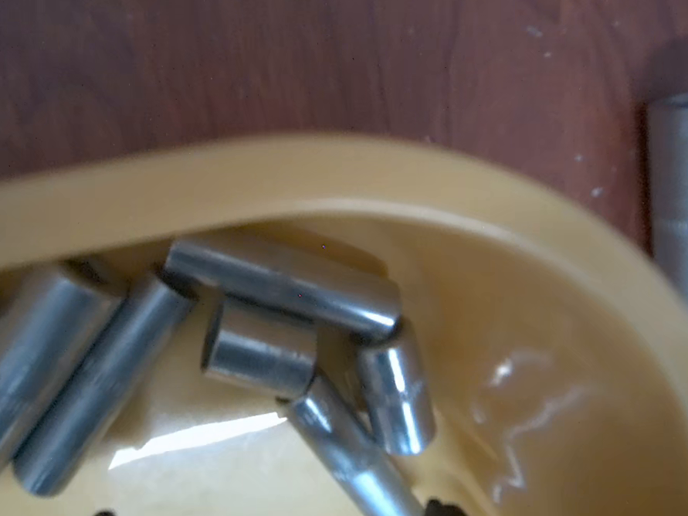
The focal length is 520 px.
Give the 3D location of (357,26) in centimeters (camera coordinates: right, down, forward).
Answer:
(0.2, -4.4, 10.4)

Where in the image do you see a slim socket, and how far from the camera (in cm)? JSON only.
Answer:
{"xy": [357, 464], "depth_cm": 11.9}

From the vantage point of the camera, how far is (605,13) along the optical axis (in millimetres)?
117

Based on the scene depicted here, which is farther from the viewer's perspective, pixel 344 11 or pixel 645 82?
pixel 645 82

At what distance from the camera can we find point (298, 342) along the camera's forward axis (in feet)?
0.341

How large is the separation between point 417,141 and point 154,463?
89 millimetres

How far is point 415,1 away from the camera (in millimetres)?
106

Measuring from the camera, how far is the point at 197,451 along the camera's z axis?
0.118m

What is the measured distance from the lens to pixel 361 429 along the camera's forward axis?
0.119m

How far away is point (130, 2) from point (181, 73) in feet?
0.050

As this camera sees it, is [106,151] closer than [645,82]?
Yes

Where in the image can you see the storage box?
(594, 249)

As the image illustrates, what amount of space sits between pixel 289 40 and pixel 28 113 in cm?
5.3

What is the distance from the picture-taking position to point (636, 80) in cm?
12.2

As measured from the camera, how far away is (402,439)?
119mm

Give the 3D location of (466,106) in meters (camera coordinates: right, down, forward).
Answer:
(0.026, -0.031, 0.114)

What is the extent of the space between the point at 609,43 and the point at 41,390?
134 millimetres

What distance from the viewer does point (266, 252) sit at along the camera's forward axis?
0.102m
